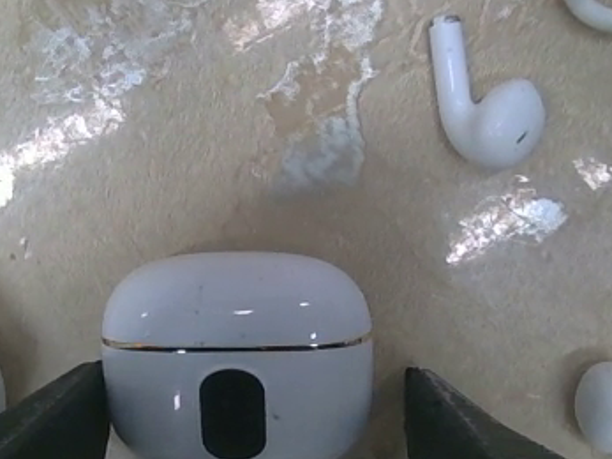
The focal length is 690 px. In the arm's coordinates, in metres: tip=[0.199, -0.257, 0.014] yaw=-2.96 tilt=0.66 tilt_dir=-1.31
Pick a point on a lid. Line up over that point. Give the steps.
Lid: pixel (208, 300)
Spot straight below the gripper: (255, 380)
Error right in the picture ≈ -0.006 m
Error up in the picture ≈ 0.022 m
Picture right, in the arm's axes = (cos(yaw), sin(yaw)) = (cos(-2.96), sin(-2.96)) = (-0.984, -0.181)
Picture up, in the arm's axes = (-sin(yaw), cos(yaw)) = (0.181, -0.984)
Move = error right × picture right + error up × picture up = -0.006 × (-0.984, -0.181) + 0.022 × (0.181, -0.984) = (0.010, -0.021) m
New position = tip + move = (0.199, -0.257) + (0.010, -0.021) = (0.209, -0.278) m
Length of the move = √(0.010² + (-0.021)²) = 0.023 m
Lined up before moving (within 0.02 m)? 0.023 ≥ 0.02, so no
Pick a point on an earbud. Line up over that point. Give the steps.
Earbud: pixel (496, 133)
Spot straight below the gripper: (255, 380)
Error right in the picture ≈ 0.046 m
Error up in the picture ≈ 0.053 m
Picture right, in the arm's axes = (cos(yaw), sin(yaw)) = (cos(-2.96), sin(-2.96)) = (-0.984, -0.181)
Picture up, in the arm's axes = (-sin(yaw), cos(yaw)) = (0.181, -0.984)
Move = error right × picture right + error up × picture up = 0.046 × (-0.984, -0.181) + 0.053 × (0.181, -0.984) = (-0.036, -0.060) m
New position = tip + move = (0.199, -0.257) + (-0.036, -0.060) = (0.163, -0.317) m
Length of the move = √((-0.036)² + (-0.060)²) = 0.070 m
Lined up before moving (within 0.02 m)? 0.070 ≥ 0.02, so no
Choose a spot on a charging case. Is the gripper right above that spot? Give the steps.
Charging case: pixel (237, 353)
Spot straight below the gripper: (255, 380)
Error right in the picture ≈ -0.001 m
Error up in the picture ≈ 0.013 m
Picture right, in the arm's axes = (cos(yaw), sin(yaw)) = (cos(-2.96), sin(-2.96)) = (-0.984, -0.181)
Picture up, in the arm's axes = (-sin(yaw), cos(yaw)) = (0.181, -0.984)
Move = error right × picture right + error up × picture up = -0.001 × (-0.984, -0.181) + 0.013 × (0.181, -0.984) = (0.003, -0.013) m
New position = tip + move = (0.199, -0.257) + (0.003, -0.013) = (0.202, -0.270) m
Length of the move = √(0.003² + (-0.013)²) = 0.013 m
Lined up (within 0.02 m)? 0.013 < 0.02, so yes
